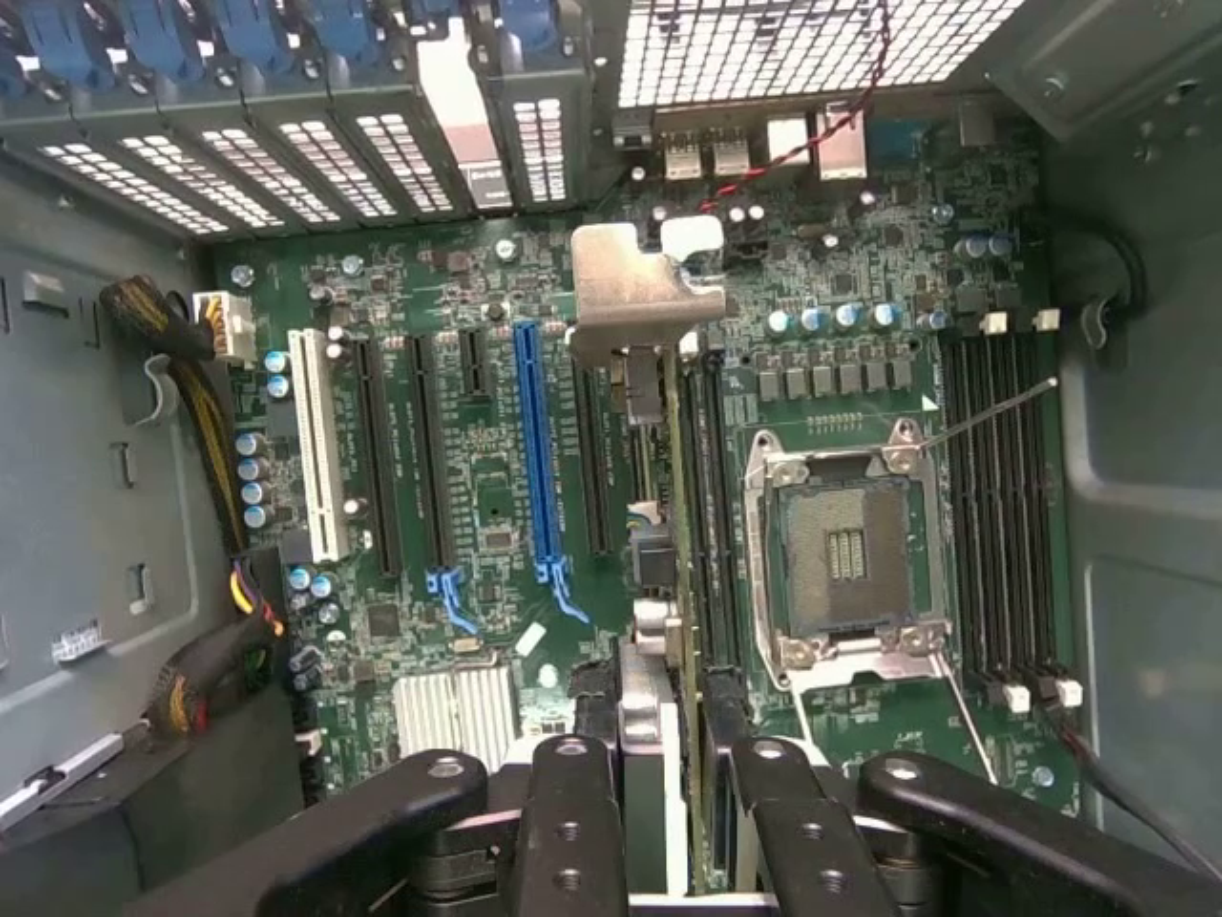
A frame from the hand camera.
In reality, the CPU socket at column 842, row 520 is 77 millimetres wide.
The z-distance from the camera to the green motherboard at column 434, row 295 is 286 millimetres.
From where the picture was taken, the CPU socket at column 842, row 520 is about 293 millimetres away.
